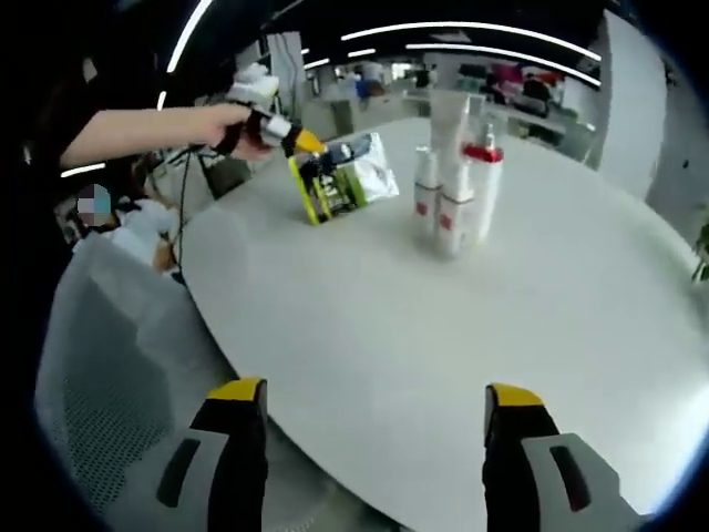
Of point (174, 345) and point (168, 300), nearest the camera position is point (174, 345).
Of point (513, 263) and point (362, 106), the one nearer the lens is point (513, 263).
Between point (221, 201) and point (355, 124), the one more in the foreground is point (221, 201).
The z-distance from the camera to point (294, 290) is 260 millimeters.
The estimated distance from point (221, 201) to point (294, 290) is 436 millimeters.
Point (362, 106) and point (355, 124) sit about 290 millimeters from each other.
